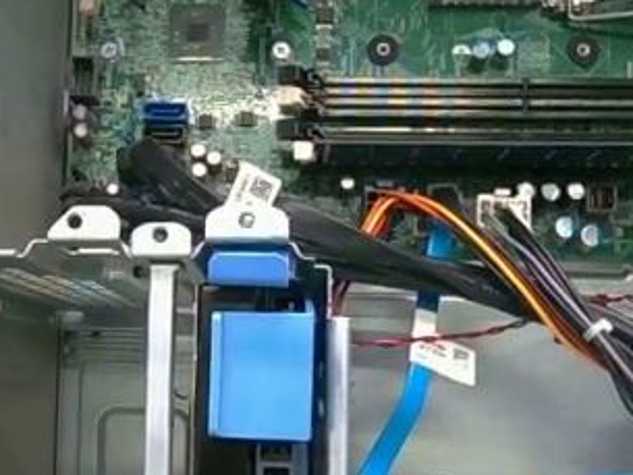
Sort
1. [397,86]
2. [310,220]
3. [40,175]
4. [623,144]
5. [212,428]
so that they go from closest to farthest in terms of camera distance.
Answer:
[212,428], [310,220], [40,175], [623,144], [397,86]

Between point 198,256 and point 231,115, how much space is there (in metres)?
0.158

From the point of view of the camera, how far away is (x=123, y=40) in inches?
12.76

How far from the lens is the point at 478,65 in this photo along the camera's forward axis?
0.328 meters

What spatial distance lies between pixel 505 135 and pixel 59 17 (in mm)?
168

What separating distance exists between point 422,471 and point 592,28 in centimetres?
18.1

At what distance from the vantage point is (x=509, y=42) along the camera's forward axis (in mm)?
322

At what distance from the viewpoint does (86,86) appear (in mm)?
315

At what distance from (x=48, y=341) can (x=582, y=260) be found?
0.202 metres

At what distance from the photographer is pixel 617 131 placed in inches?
12.45

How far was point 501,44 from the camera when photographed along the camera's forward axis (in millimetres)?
321

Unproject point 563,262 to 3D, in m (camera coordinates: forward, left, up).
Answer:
(0.318, -0.091, -0.010)

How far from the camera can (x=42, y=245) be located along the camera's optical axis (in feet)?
0.566

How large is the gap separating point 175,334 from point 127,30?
18.7cm

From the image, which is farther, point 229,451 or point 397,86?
point 397,86

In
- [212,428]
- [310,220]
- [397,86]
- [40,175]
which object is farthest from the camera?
[397,86]

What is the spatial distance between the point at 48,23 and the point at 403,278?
15.2cm

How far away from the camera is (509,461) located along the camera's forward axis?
0.321 metres

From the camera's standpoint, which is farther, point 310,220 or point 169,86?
point 169,86

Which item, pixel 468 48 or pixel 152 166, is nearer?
pixel 152 166

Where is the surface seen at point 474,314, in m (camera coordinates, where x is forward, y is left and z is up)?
(0.330, -0.061, -0.031)

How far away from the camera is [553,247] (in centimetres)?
31.7

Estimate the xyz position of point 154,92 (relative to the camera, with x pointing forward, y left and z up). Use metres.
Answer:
(0.321, 0.063, 0.055)
